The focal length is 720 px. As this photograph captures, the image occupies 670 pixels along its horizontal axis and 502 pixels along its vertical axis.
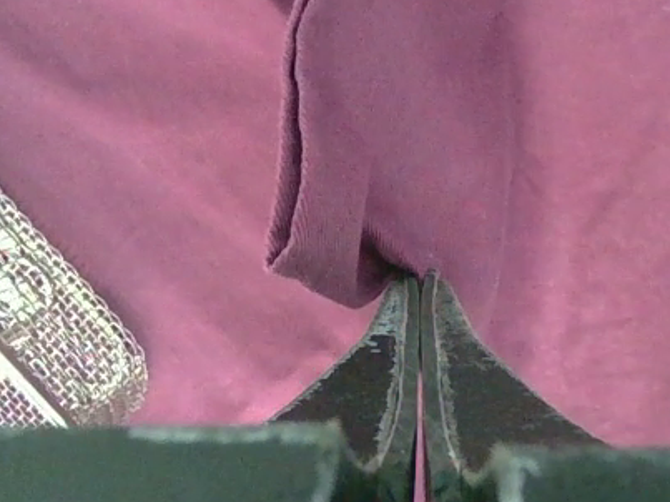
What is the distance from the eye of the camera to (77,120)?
320 mm

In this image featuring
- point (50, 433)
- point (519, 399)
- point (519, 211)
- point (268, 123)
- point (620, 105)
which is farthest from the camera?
point (268, 123)

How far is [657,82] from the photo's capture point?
22.8 centimetres

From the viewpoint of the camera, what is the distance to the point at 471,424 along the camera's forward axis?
76 millimetres

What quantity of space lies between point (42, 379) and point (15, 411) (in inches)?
4.09

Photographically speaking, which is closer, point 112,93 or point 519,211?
point 519,211

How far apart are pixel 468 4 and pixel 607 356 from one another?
14.5cm

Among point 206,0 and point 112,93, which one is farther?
point 112,93

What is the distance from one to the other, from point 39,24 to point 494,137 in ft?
0.649

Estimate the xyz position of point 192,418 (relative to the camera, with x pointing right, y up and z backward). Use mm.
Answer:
(-67, -80, -363)

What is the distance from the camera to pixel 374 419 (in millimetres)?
79

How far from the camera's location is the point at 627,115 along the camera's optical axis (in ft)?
0.772

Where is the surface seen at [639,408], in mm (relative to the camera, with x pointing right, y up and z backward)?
(121, -63, -274)

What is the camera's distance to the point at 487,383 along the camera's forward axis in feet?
0.294

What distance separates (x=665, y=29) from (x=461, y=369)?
18.0cm

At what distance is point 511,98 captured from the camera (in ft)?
0.805

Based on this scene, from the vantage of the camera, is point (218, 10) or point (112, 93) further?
point (112, 93)

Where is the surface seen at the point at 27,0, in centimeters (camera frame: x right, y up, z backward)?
(-12.5, 10.3, -30.7)

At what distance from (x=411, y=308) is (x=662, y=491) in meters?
0.092

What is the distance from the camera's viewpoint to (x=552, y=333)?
0.276 m

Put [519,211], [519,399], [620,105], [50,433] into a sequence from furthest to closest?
[519,211] → [620,105] → [519,399] → [50,433]

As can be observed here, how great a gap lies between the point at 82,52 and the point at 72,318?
0.116m

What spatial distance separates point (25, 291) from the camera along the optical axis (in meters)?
0.334
